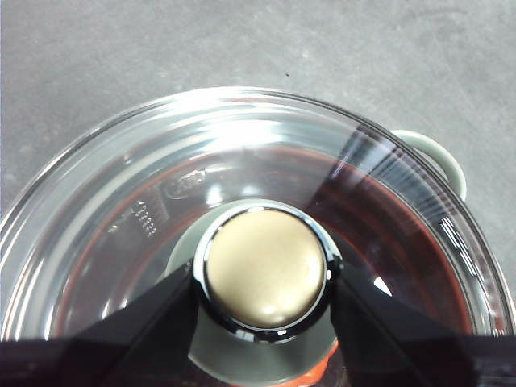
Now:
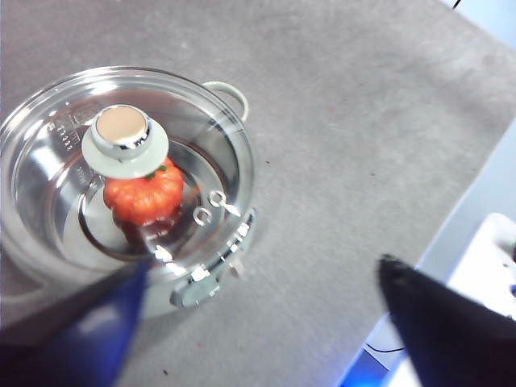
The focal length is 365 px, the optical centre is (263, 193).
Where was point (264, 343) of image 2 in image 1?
out of view
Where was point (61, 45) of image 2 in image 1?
[143, 53]
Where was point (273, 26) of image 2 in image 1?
[427, 27]
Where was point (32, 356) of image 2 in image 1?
on the gripper
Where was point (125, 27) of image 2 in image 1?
[227, 28]
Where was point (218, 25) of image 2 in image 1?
[352, 25]
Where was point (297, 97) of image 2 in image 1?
[473, 136]
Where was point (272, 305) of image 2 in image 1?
out of view
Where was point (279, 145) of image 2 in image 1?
hidden
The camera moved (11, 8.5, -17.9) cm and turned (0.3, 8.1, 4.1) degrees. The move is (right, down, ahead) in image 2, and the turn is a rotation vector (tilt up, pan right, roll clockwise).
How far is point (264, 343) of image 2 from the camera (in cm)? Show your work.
Same point in image 1: out of view, so can't triangulate
Estimated depth ≈ 42.8 cm
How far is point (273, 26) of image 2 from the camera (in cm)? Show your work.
Same point in image 1: (427, 27)
Lens distortion: small
Without the rotation = (427, 27) rotated by (-0.3, -8.1, -4.1) degrees = (357, 28)
Disparity in x = 357 − 273 = 84 px
Pixels from centre = 357 − 263 = 94 px
Depth = (focal length × move right − pixels from centre × move ahead) ÷ disparity = (365 × 11 − 94 × (-17.9)) ÷ 84 = (4015 − (-1682.6)) ÷ 84 = 5697.6 ÷ 84 = 67.8 cm
